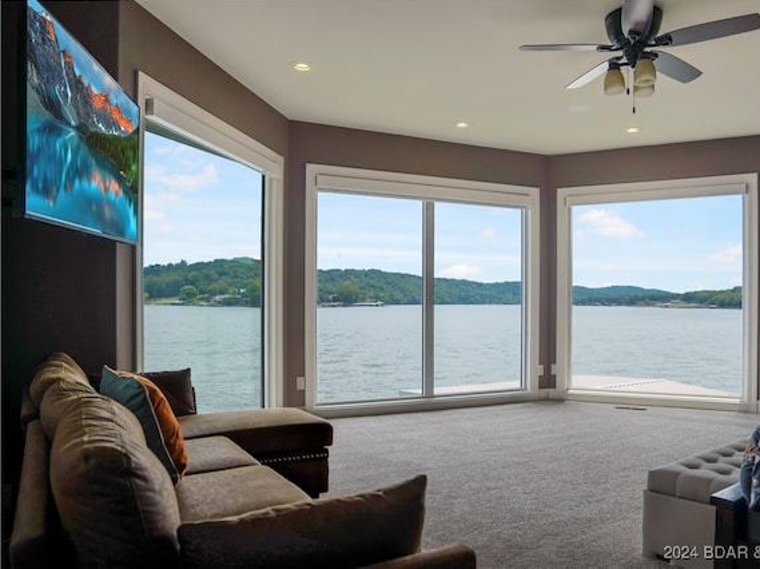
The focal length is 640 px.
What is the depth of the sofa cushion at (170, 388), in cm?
337.9
